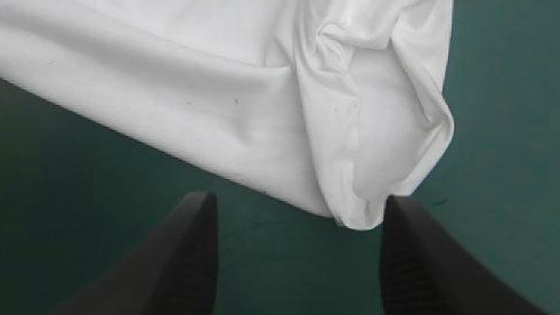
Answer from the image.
need to line the fingers up with the cloth seen at (x=234, y=1), which way, left or right? left
how much further forward from the gripper tips to the cloth seen at (x=234, y=1)
Report lengths in mm. Number only. 191
